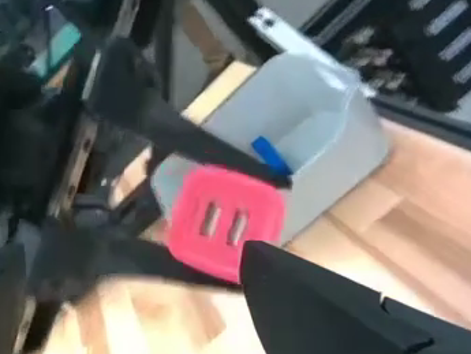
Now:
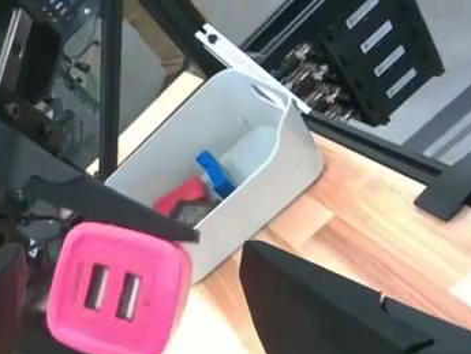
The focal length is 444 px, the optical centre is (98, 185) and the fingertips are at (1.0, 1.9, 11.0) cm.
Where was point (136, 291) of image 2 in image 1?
[243, 224]
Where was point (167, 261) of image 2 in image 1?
[270, 201]
